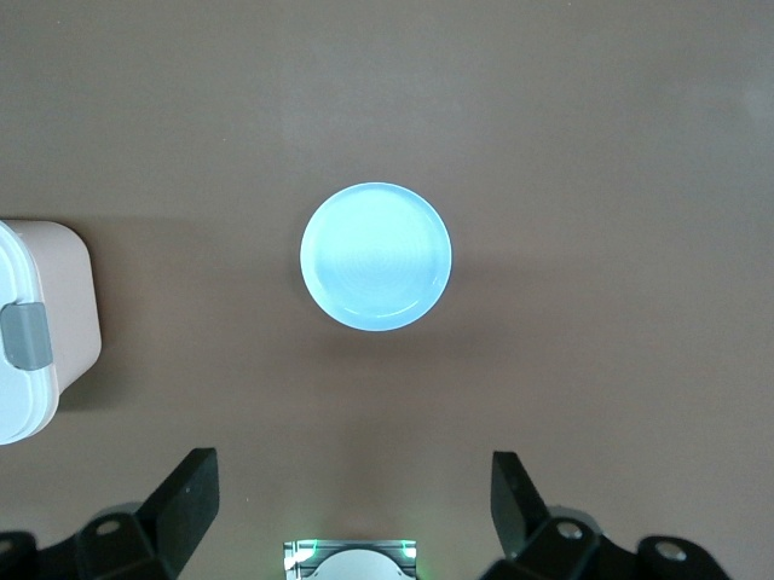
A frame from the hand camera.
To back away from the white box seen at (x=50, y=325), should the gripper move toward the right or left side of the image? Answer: right
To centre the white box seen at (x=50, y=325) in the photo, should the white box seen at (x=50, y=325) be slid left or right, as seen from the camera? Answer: right
